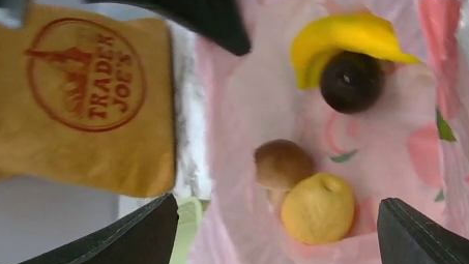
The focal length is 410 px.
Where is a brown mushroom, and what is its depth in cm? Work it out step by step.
Pixel: (282, 165)
Edge pixels: (259, 145), (296, 184)
Span in pixels = √((296 - 259)² + (184 - 145)²) = 54 px
Physical span ≈ 6.3 cm
Distance from the camera = focal length × physical span / span in pixels = 410 × 6.3 / 54 = 47.8 cm
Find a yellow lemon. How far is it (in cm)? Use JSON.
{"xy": [317, 207], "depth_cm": 40.5}
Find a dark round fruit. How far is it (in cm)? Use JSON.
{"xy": [351, 81], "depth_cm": 40.4}
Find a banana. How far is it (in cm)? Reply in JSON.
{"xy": [346, 40], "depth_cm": 39.8}
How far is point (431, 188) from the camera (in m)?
0.391
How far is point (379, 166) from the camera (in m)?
0.429
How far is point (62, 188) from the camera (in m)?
0.726
